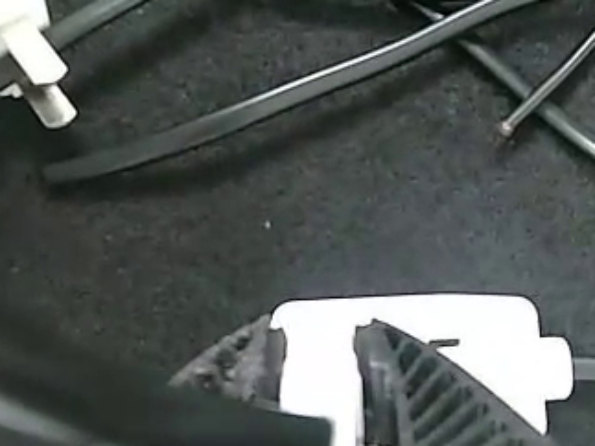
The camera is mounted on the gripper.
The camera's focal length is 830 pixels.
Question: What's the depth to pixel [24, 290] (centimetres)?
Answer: 16.7 cm

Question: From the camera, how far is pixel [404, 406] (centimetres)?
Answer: 11.1 cm

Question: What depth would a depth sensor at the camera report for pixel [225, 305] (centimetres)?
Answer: 16.7 cm

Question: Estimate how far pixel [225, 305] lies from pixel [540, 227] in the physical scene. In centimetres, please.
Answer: 6.6 cm

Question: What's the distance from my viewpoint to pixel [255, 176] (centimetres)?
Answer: 17.1 cm

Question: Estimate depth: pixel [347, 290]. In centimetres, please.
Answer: 16.7 cm

